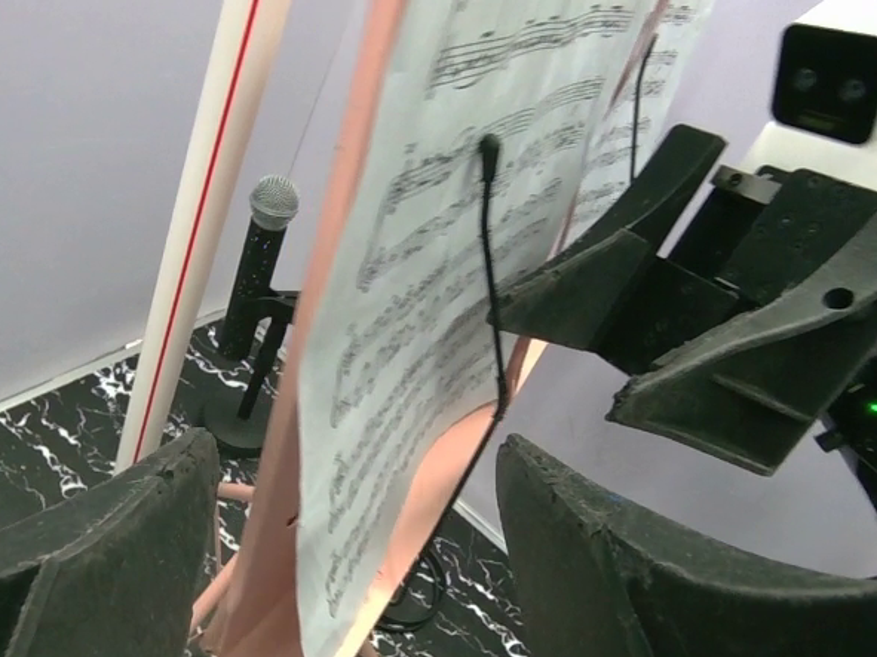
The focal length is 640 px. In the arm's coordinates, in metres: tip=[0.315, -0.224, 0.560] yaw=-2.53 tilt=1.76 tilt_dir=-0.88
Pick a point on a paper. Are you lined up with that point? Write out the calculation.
Paper: at (503, 67)
Going straight down, the gripper lands at: (296, 533)
Error right in the image ~ 0.006 m
Error up in the image ~ 0.053 m
Image right, in the arm's axes = (cos(yaw), sin(yaw)) = (cos(-2.53), sin(-2.53)) = (-0.819, -0.574)
Image up, in the arm's axes = (-sin(yaw), cos(yaw)) = (0.574, -0.819)
Move = error right * image right + error up * image up = 0.006 * (-0.819, -0.574) + 0.053 * (0.574, -0.819) = (0.026, -0.047) m
Target = tip + move = (0.315, -0.224) + (0.026, -0.047) = (0.341, -0.271) m
Length of the move = sqrt(0.026**2 + (-0.047)**2) = 0.054 m
Lined up (within 0.02 m)? 0.054 >= 0.02, so no
